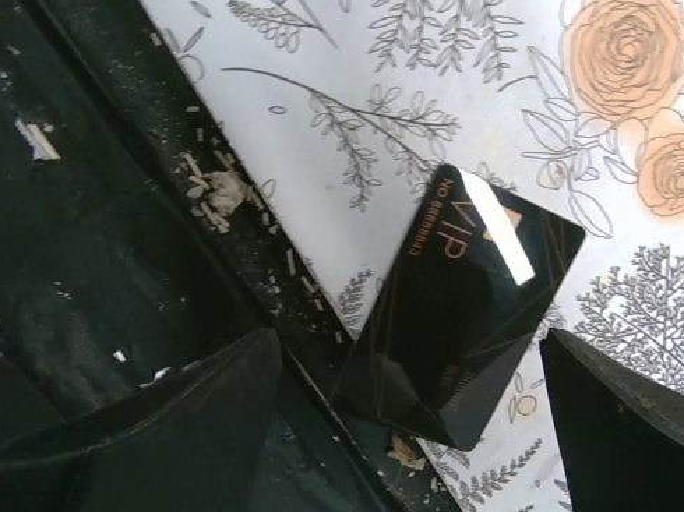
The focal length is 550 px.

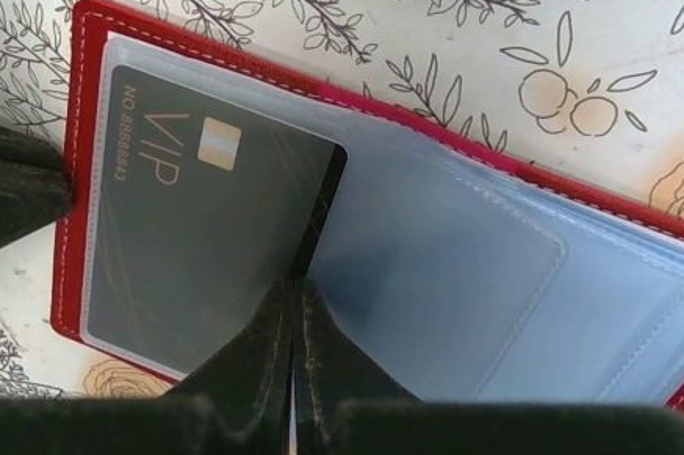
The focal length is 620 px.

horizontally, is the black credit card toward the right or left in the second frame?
left
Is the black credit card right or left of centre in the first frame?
right
